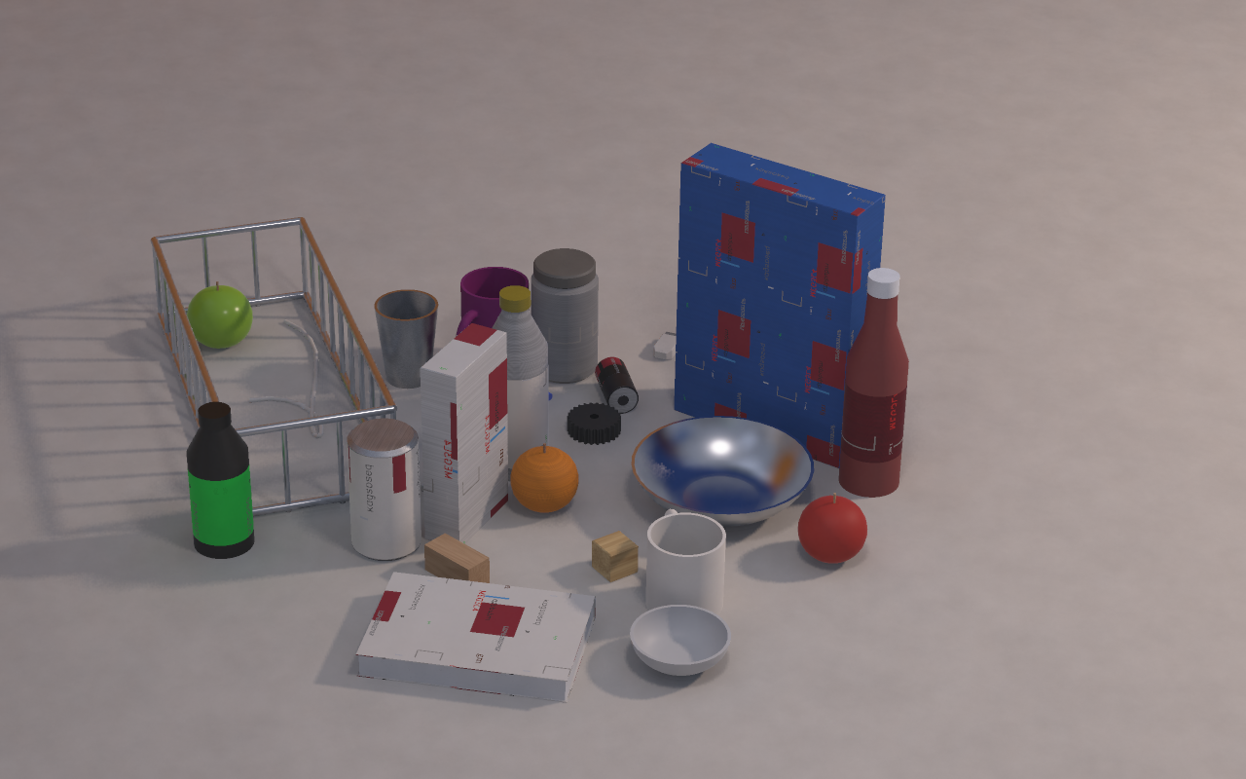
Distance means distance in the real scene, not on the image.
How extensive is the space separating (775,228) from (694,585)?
0.38m

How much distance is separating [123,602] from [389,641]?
0.27m

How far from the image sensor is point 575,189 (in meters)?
3.17

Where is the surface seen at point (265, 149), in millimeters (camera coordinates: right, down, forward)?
(-437, -293, 3250)

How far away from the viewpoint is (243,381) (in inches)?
109.34

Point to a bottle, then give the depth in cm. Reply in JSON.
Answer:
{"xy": [219, 486], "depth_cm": 245.7}

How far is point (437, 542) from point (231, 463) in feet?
0.67

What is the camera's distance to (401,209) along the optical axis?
311.7cm

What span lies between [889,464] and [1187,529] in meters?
0.29

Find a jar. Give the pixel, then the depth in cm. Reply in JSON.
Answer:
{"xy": [567, 312], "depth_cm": 273.1}

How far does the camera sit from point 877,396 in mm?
2545

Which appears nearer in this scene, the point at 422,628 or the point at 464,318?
the point at 422,628

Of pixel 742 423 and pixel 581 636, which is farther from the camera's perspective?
pixel 742 423

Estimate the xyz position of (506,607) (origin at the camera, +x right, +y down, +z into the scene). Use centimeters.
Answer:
(-10.5, 19.6, 239.7)

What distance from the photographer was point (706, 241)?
261.8 cm

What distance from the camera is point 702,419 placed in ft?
8.68

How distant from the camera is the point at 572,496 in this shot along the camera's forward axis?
256.0cm

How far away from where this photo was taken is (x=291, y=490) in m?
2.60

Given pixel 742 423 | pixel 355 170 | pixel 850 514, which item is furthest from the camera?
pixel 355 170
